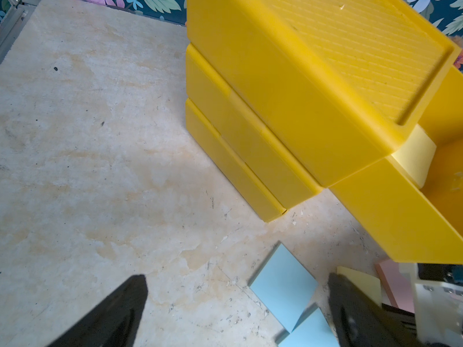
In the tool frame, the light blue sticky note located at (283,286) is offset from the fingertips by 6.1 centimeters right, 16.7 centimeters down and 11.6 centimeters forward.
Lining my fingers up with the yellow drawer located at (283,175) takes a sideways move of 4.6 centimeters right.
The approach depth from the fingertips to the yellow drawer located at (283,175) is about 12.4 centimeters.
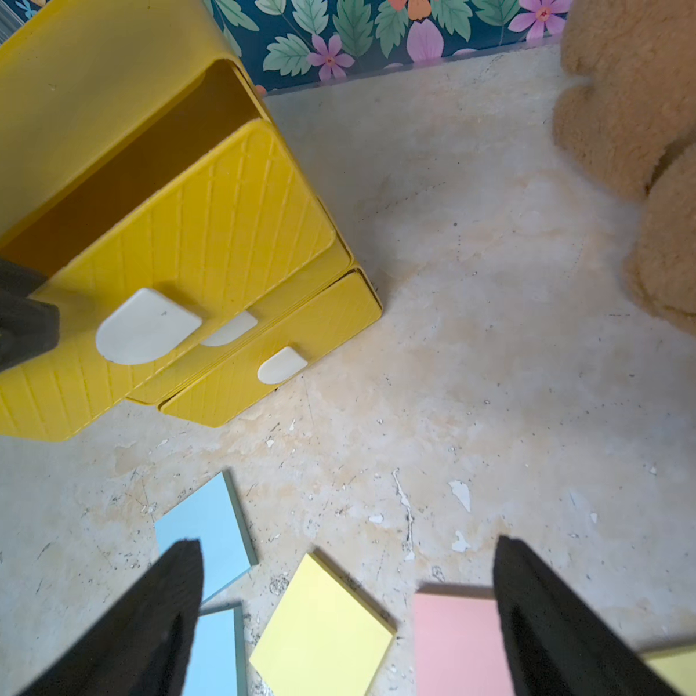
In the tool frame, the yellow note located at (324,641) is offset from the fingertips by 0.9 centimeters left, 20.2 centimeters down and 8.8 centimeters forward.
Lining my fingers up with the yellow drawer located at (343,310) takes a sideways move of 0.4 centimeters right.
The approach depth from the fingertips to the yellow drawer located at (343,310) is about 21.6 centimeters.
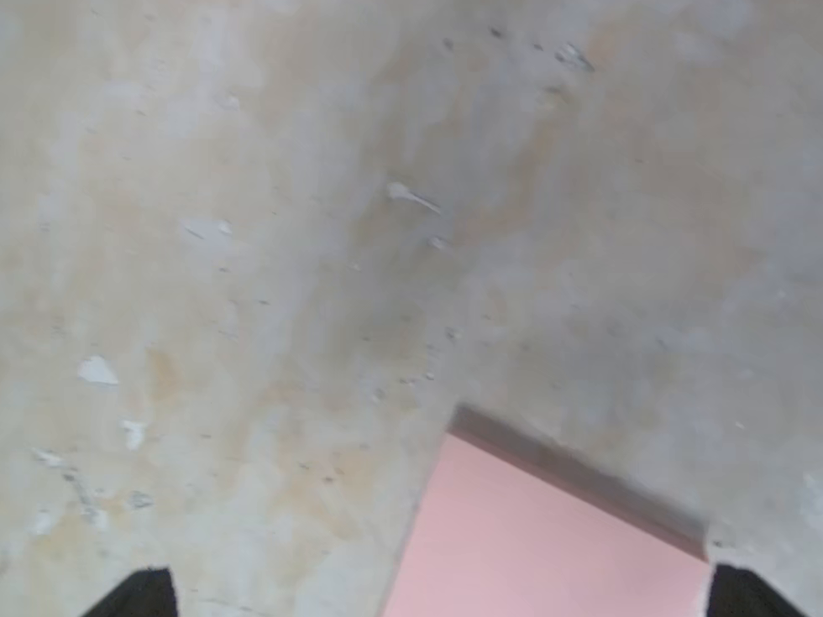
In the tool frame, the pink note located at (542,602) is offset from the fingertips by 3.4 centimeters right, 6.4 centimeters down and 4.6 centimeters forward.
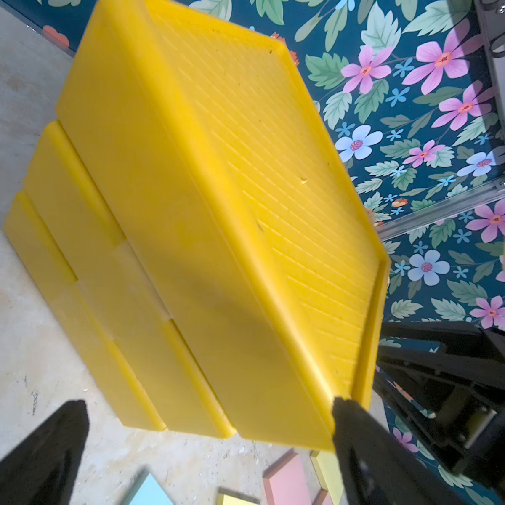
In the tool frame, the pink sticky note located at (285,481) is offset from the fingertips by 9.8 centimeters right, 34.8 centimeters down and 15.1 centimeters forward.
